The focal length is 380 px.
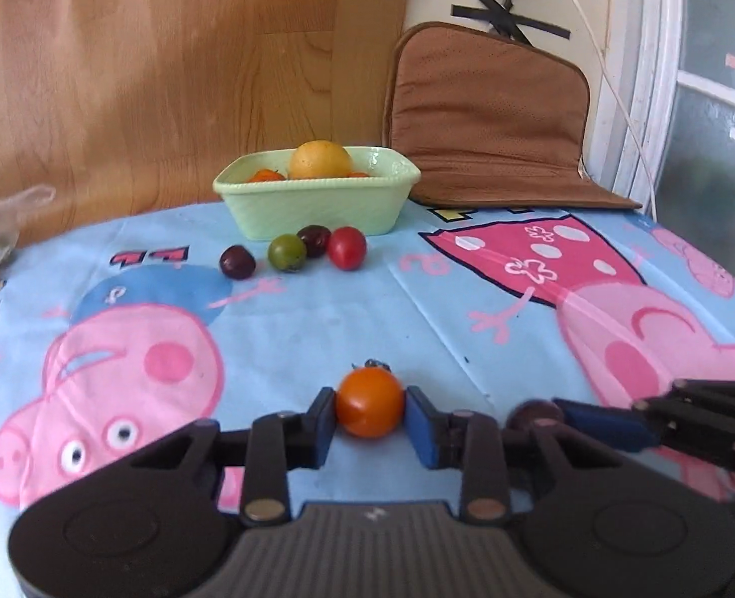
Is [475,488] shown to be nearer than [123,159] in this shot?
Yes

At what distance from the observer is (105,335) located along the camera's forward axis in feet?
0.63

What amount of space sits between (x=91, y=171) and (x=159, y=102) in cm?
12.5

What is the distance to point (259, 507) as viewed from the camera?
58mm

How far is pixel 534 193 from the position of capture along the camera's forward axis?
15.95 inches

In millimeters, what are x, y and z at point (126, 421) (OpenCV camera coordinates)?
(-116, 57, 145)

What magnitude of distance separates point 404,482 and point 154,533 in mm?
105

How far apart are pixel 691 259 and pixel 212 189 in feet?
1.91

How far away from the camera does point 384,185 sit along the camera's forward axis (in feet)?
0.88

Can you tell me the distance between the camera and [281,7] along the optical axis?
12.43 inches

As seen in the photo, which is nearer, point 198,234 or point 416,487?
point 416,487

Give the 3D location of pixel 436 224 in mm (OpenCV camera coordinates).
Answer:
(62, -68, 331)

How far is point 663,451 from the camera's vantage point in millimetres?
132

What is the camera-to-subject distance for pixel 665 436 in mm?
105

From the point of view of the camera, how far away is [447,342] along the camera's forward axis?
0.656ft

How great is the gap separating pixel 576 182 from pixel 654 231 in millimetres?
159

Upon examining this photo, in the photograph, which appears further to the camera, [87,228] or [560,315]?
[87,228]
